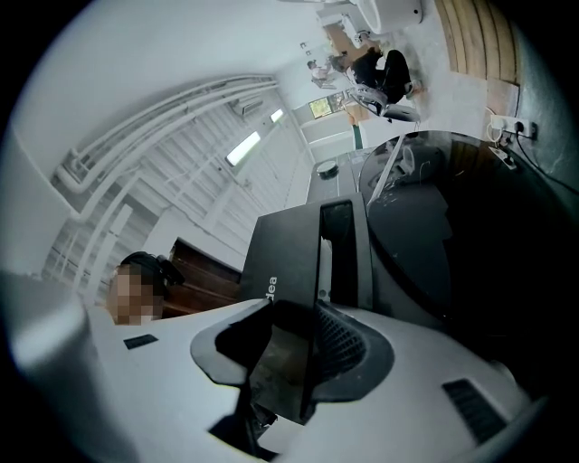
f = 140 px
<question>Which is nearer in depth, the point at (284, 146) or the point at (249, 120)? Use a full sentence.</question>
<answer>Looking at the point at (284, 146) and the point at (249, 120), the camera sits closer to the point at (249, 120).</answer>
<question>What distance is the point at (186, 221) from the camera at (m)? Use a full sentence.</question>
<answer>The point at (186, 221) lies at roughly 1.4 meters from the camera.</answer>
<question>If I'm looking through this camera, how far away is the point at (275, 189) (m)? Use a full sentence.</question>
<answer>Measured from the camera, the point at (275, 189) is 3.6 meters away.</answer>
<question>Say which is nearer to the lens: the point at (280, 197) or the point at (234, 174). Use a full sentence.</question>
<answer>Looking at the point at (280, 197) and the point at (234, 174), the camera sits closer to the point at (234, 174).</answer>
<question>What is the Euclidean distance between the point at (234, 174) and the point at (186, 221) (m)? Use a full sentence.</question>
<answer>The point at (186, 221) lies at a distance from the point at (234, 174) of about 1.2 meters.</answer>
